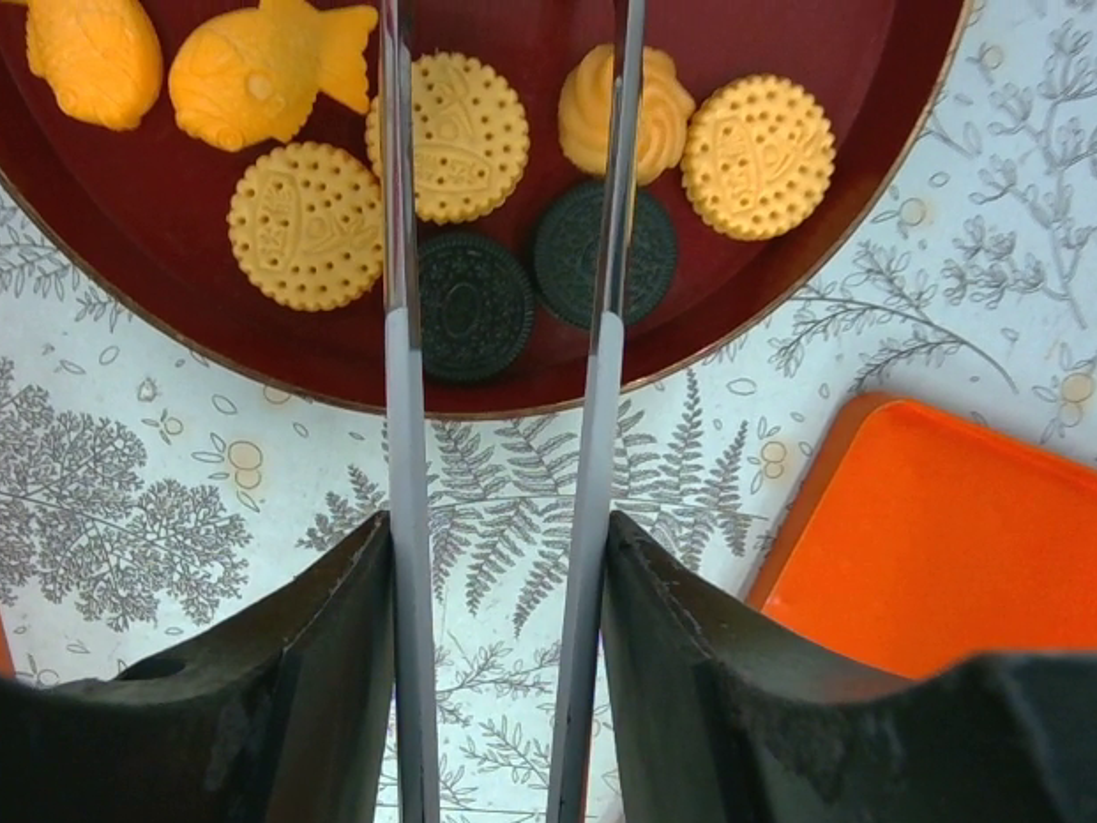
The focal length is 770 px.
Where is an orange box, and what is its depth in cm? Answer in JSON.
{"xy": [961, 546], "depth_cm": 28.1}
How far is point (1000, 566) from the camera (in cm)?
28.5
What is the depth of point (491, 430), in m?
0.259
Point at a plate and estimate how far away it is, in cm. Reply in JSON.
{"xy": [124, 193], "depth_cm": 22.8}
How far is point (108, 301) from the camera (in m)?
0.238
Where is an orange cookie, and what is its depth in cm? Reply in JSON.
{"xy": [758, 151], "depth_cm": 23.3}
